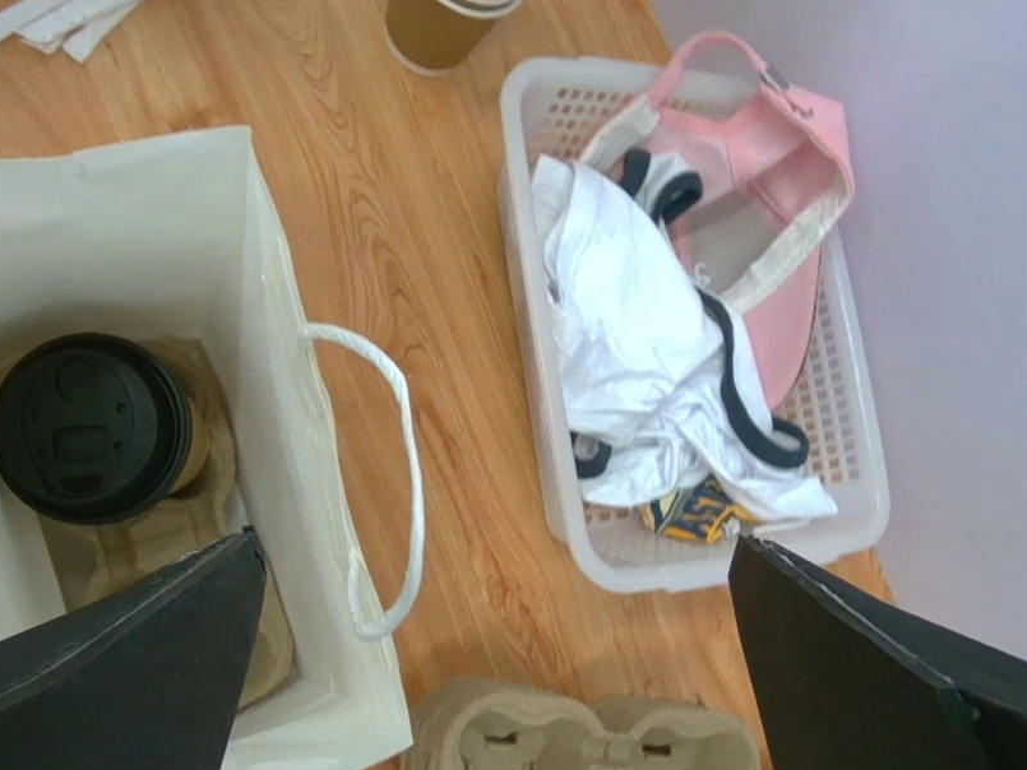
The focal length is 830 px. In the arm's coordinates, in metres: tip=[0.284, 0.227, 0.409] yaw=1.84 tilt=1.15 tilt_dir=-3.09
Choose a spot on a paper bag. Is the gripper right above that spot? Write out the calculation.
Paper bag: pixel (118, 240)
Spot straight below the gripper: (222, 611)
Error right in the picture ≈ -0.074 m
Error up in the picture ≈ 0.137 m
Picture right, in the arm's axes = (cos(yaw), sin(yaw)) = (cos(1.84), sin(1.84)) = (-0.266, 0.964)
Picture up, in the arm's axes = (-sin(yaw), cos(yaw)) = (-0.964, -0.266)
Move = error right × picture right + error up × picture up = -0.074 × (-0.266, 0.964) + 0.137 × (-0.964, -0.266) = (-0.112, -0.108) m
New position = tip + move = (0.284, 0.227) + (-0.112, -0.108) = (0.172, 0.119) m
Length of the move = √((-0.112)² + (-0.108)²) = 0.156 m
Lined up (within 0.02 m)? 0.156 ≥ 0.02, so no
